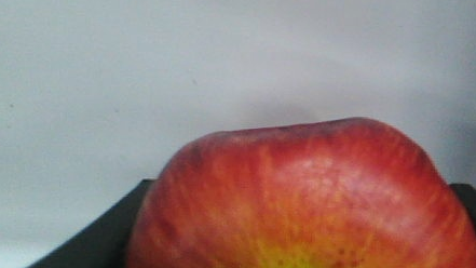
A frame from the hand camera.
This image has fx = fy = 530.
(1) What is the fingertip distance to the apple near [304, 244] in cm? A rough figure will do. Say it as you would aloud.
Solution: Four centimetres.
